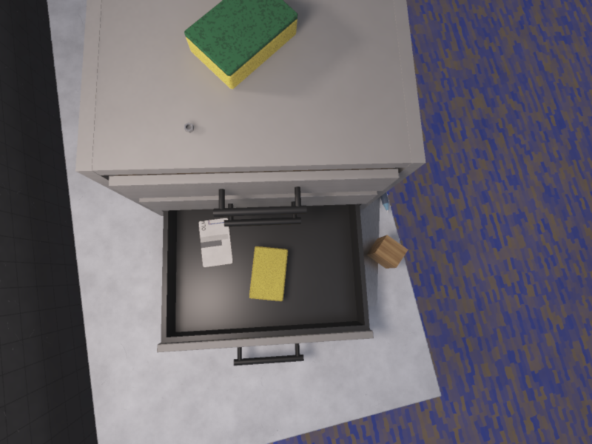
* **depth reading for point (190, 271) (inches):** 23
* **distance from camera to the card at (214, 243) (inches):** 23
* **the block at (387, 252) range from camera (inches):** 23
* **the sponge at (268, 274) camera depth (inches):** 22
* **point (194, 303) depth (from camera) (inches):** 23
* **sensor-to-point (26, 206) distance (inches):** 23
* **nearest to cam (point (173, 339)|point (185, 137)):** point (185, 137)
* **camera range to point (341, 239) (inches):** 24
